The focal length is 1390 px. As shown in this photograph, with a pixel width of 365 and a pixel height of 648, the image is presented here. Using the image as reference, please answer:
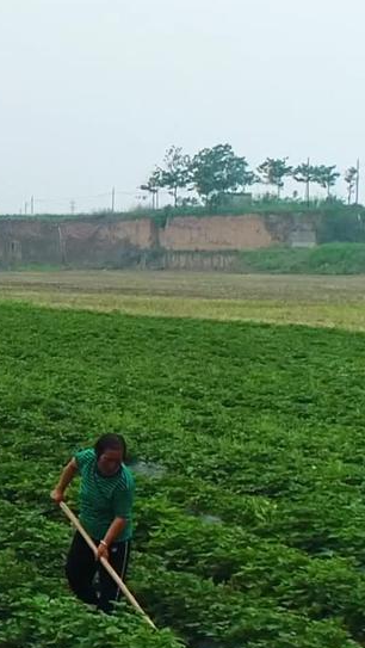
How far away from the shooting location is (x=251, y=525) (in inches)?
431

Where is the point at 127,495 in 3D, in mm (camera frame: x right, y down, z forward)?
(-335, 1037, 8393)

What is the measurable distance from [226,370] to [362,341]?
652cm

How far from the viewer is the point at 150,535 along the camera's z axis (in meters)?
10.3

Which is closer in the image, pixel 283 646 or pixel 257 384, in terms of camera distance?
pixel 283 646

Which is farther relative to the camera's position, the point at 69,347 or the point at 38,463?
the point at 69,347

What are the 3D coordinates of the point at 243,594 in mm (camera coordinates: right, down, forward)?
(387, 1707, 8780)

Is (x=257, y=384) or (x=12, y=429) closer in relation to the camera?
(x=12, y=429)

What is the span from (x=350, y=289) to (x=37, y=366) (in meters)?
41.2

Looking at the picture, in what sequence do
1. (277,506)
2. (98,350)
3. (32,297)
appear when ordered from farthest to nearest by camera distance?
(32,297)
(98,350)
(277,506)

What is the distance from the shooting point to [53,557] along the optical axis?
975cm

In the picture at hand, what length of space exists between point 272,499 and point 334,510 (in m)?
1.07

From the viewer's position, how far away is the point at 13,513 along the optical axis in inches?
432

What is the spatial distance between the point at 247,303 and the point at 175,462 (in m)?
34.0

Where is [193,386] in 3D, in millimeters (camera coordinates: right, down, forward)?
(159, 876, 19623)

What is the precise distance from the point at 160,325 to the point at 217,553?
2194 cm

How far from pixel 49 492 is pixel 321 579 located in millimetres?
3496

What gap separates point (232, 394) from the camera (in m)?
18.7

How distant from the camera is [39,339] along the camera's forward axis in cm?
2698

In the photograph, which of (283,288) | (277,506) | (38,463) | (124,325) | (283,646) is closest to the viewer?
(283,646)

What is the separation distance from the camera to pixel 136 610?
831 cm

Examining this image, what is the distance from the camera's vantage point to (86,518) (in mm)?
8608

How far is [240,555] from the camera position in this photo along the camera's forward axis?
9.61 metres
